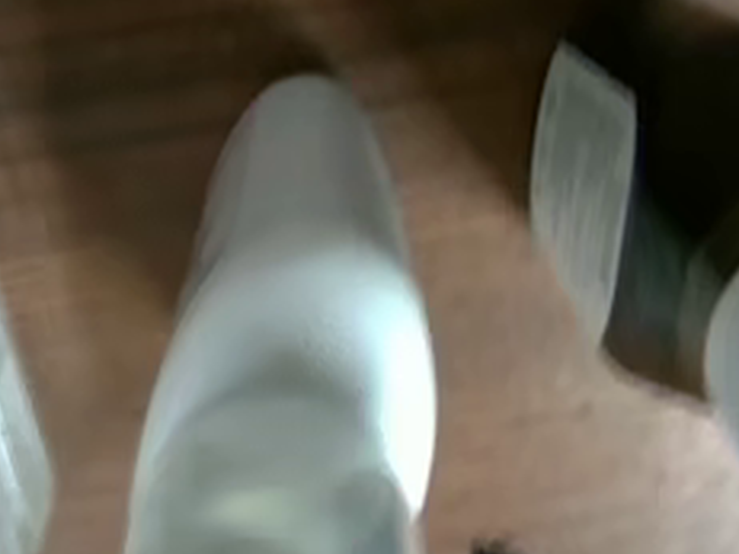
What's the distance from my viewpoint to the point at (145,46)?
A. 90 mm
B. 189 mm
B
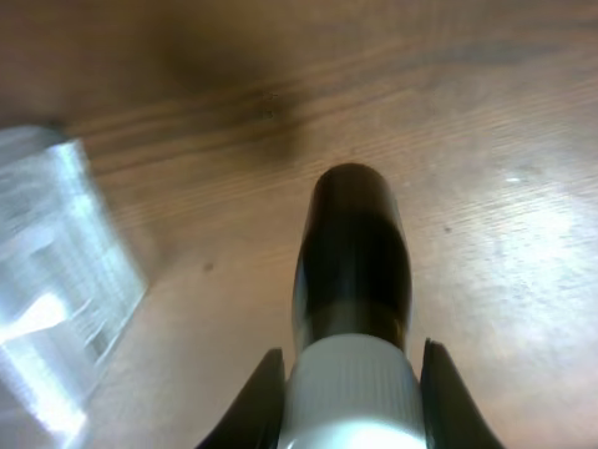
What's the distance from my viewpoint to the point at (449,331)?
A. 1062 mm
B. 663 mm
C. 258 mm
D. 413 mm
C
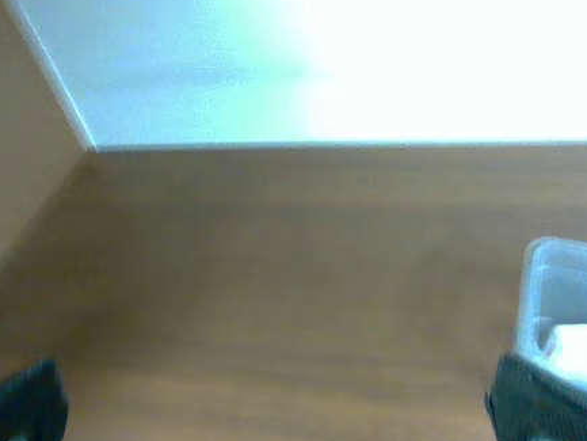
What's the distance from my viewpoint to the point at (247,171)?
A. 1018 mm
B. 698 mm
B
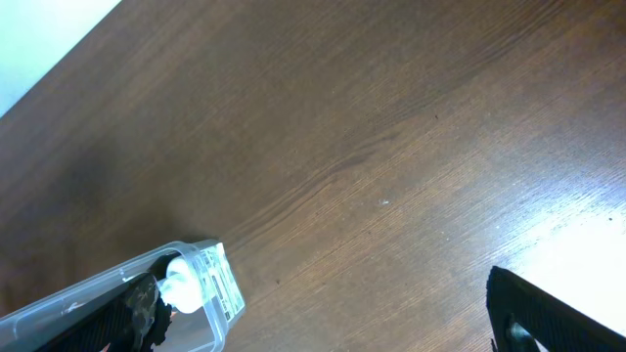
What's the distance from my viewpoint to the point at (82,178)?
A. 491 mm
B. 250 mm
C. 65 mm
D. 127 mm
A
